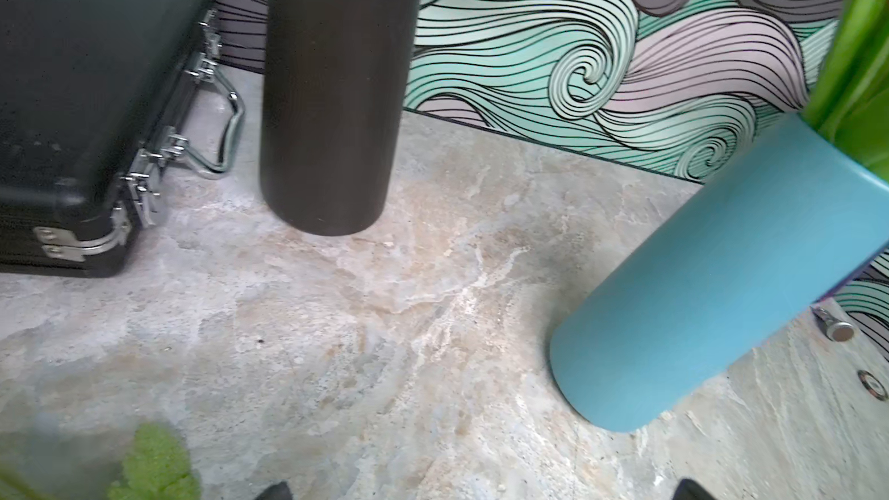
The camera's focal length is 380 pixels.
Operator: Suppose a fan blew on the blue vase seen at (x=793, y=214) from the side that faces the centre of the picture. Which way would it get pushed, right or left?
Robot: right
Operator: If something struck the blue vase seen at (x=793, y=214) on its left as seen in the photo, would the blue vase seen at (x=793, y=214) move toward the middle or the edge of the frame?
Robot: the edge
